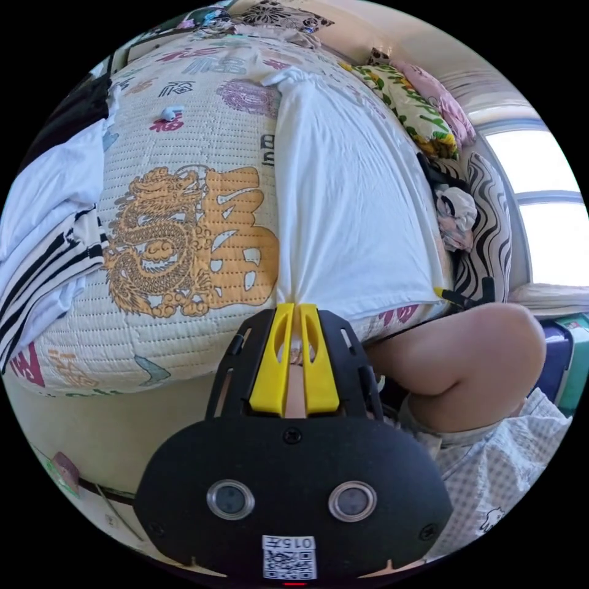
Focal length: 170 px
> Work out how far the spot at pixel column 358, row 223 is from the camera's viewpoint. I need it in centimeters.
around 23 centimeters
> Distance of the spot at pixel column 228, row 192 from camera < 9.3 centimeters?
no
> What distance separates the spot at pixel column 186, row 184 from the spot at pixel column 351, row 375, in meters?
around 0.21 meters
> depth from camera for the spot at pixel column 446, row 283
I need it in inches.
around 18 inches
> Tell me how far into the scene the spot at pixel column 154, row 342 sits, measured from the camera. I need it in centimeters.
around 11 centimeters
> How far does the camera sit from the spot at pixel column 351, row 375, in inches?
around 3 inches
